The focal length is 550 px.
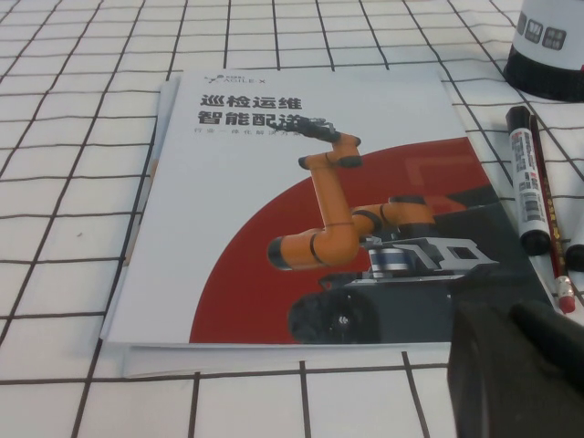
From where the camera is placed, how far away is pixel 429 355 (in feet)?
0.844

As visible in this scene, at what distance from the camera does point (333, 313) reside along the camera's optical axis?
27.2cm

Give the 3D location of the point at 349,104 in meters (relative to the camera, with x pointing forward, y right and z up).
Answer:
(0.431, 0.049, 0.096)

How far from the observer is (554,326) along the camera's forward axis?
0.330 feet

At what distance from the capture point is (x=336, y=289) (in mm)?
284

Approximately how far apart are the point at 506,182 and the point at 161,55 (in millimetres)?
327

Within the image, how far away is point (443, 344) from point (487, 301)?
0.120 feet

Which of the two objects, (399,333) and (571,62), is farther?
(571,62)

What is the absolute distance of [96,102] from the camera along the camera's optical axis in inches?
17.53

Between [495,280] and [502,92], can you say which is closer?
[495,280]

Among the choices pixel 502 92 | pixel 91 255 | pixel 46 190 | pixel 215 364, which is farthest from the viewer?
pixel 502 92

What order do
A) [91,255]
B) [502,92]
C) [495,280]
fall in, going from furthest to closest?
[502,92] > [91,255] > [495,280]

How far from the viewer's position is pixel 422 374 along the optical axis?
0.819 feet

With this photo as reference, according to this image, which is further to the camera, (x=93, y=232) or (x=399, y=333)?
(x=93, y=232)

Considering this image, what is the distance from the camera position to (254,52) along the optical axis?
1.695 ft

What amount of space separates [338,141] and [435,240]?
0.373ft

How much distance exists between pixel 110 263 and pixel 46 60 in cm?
28.6

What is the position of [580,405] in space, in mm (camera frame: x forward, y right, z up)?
(72, 38, -23)

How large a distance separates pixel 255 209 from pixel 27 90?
0.256 m

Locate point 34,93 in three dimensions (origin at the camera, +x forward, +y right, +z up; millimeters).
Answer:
(457, -207, 110)

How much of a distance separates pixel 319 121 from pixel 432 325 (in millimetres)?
197

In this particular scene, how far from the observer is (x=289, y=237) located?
0.313 metres

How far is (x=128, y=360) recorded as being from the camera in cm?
25.9
